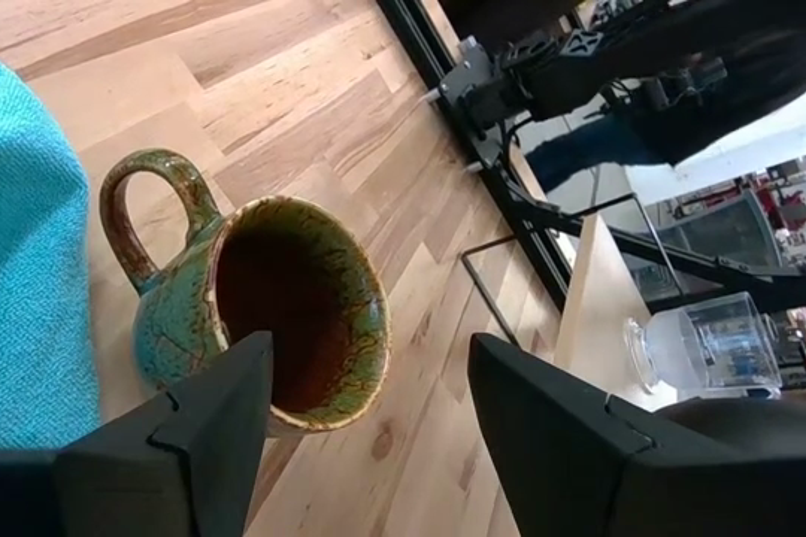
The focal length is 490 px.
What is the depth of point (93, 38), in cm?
29.5
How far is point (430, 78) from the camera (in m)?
0.61
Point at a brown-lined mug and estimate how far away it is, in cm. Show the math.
Location: (270, 273)
Edges: (115, 253), (388, 354)
Apparent size = √((388 - 115)² + (354 - 253)²) = 291 px
Physical size ≈ 14.1 cm
Distance = focal length · physical size / apparent size = 490 · 14.1 / 291 = 23.7 cm
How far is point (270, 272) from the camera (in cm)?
25.9
